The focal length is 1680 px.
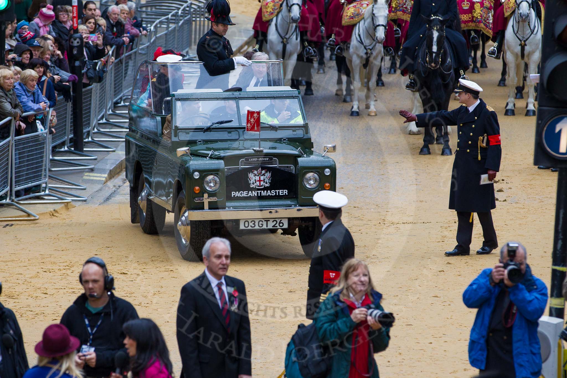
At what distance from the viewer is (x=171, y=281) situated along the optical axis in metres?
19.0

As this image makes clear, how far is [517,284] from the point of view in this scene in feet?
35.2

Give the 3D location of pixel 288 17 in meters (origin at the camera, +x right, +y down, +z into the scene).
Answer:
(0.13, -4.24, 41.50)

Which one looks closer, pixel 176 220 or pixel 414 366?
pixel 414 366

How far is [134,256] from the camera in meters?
21.5

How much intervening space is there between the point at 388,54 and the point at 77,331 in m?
32.7

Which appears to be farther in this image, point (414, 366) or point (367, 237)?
point (367, 237)

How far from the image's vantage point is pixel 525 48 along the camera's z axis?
39187 mm

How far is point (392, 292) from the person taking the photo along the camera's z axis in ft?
59.0

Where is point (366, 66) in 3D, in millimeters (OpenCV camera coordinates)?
(2072, -3048, 41937)

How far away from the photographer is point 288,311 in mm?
16719

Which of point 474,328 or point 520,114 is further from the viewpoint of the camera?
point 520,114

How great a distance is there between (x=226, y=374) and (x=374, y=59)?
3122 centimetres

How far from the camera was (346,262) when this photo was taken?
10453 millimetres

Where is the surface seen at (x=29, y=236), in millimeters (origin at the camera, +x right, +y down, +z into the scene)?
(-3515, 660, 23328)

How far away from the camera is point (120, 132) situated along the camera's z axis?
37.7m

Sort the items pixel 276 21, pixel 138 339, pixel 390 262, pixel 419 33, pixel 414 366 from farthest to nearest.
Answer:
1. pixel 276 21
2. pixel 419 33
3. pixel 390 262
4. pixel 414 366
5. pixel 138 339

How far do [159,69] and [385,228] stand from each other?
4.05m

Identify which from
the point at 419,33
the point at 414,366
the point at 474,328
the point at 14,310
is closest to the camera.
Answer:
the point at 474,328

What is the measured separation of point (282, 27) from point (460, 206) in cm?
2173

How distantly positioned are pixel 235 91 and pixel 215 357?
12.1m

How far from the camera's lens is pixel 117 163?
33.1 meters

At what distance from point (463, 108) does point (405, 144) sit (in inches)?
654
